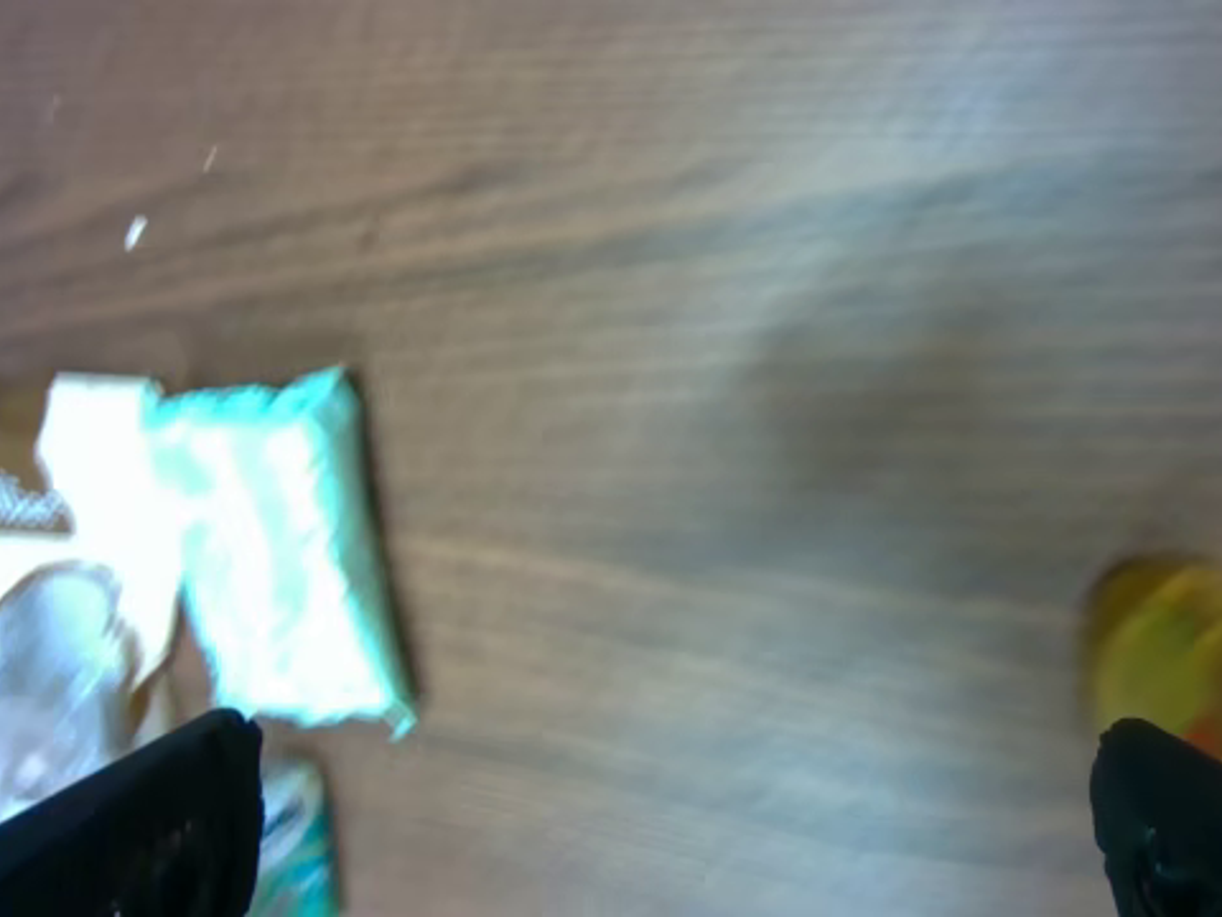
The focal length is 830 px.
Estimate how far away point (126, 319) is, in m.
0.29
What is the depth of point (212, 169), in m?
0.27
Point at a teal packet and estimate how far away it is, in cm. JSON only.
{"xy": [255, 447], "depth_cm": 25.8}
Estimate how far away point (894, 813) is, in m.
0.26
